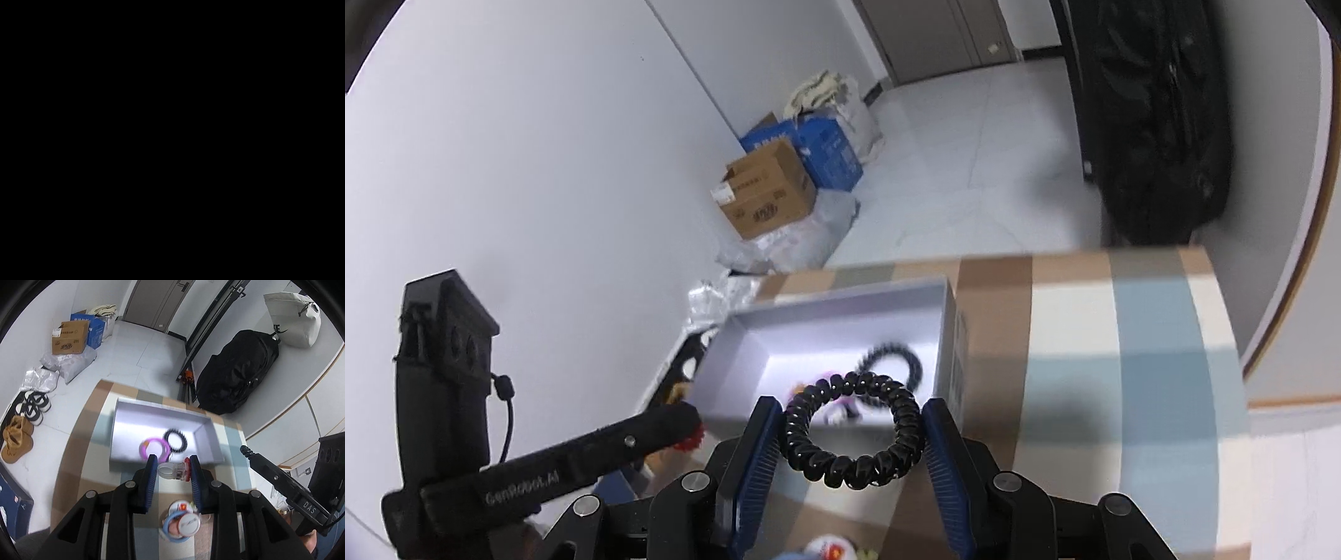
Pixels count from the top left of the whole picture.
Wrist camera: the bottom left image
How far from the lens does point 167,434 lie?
0.263 metres

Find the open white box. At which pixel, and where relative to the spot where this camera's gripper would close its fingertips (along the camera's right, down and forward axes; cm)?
(133,435), offset (-7.0, -1.9, 10.5)

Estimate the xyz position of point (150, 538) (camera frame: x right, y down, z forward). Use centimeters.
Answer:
(-3.3, 16.9, 14.5)

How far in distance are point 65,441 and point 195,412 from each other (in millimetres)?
632

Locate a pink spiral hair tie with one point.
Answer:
(153, 448)

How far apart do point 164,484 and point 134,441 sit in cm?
9.3

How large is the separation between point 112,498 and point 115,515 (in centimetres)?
1.4

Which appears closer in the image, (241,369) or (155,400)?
(155,400)

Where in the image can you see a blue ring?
[165, 526]

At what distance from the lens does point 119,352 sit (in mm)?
1078

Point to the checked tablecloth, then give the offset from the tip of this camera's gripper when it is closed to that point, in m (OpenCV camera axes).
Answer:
[86,452], offset (-0.137, 0.007, 0.048)

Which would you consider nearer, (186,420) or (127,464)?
(127,464)

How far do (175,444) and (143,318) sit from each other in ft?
8.016

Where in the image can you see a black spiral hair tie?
[175, 440]

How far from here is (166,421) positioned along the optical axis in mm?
250

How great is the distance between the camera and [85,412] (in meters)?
0.212

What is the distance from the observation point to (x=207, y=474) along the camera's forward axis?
0.312 ft

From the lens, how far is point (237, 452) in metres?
0.332

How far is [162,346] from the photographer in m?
1.519

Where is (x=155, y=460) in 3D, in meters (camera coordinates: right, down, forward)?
(-0.015, 0.031, 0.118)

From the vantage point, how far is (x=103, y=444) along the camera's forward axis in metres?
0.200

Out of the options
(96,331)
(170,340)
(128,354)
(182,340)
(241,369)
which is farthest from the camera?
(182,340)

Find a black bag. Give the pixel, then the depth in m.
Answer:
[237, 373], 0.423 m
